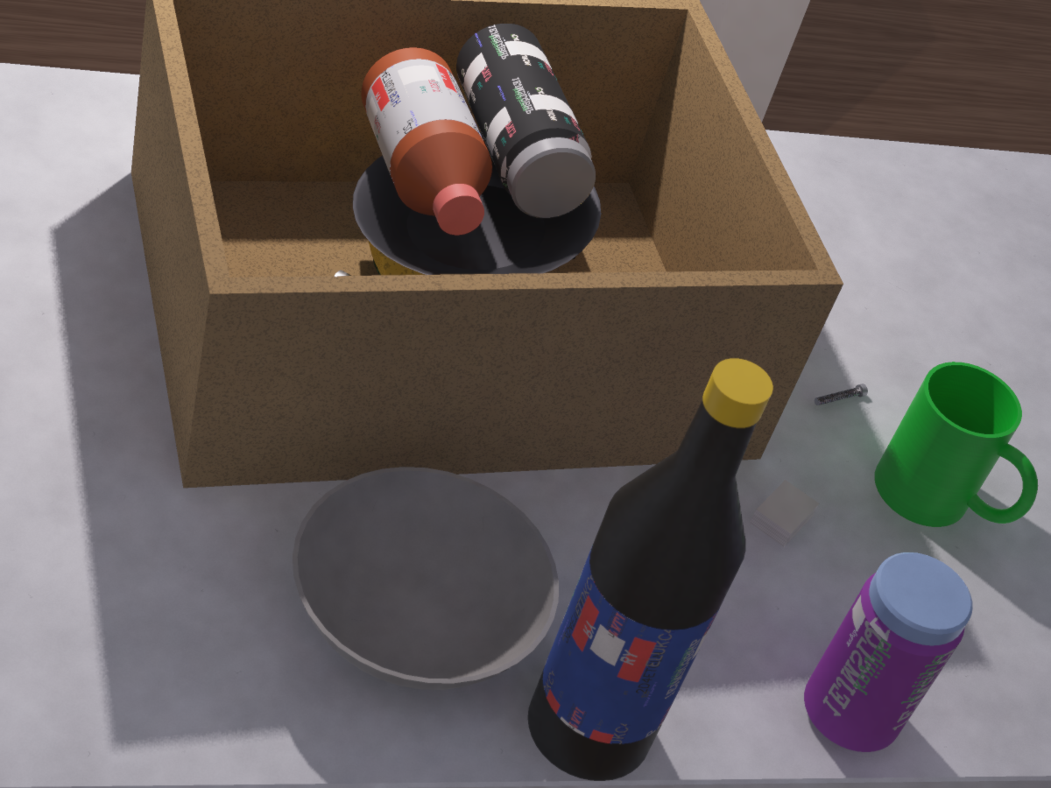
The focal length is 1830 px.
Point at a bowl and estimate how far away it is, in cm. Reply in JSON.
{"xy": [425, 577], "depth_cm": 113.4}
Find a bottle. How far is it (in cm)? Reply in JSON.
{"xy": [650, 590], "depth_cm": 93.9}
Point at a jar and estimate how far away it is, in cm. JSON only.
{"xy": [525, 121], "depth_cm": 118.3}
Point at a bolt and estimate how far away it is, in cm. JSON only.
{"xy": [842, 395], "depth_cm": 133.1}
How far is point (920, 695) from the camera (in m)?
1.081
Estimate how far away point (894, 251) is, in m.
1.472
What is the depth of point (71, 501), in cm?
111.9
